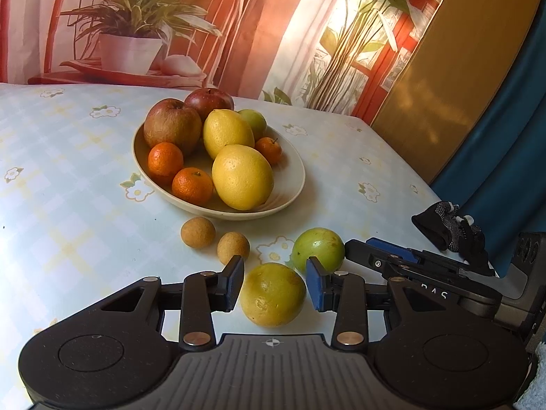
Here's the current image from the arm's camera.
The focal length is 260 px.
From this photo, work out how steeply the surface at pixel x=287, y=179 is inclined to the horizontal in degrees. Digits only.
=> 41
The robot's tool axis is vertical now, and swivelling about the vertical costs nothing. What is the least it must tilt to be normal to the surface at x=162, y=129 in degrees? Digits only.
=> 65
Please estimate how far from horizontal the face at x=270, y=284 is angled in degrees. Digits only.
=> 26
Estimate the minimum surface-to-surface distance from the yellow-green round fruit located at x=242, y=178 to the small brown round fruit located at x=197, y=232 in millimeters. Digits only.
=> 25
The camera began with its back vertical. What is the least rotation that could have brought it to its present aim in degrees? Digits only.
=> 41
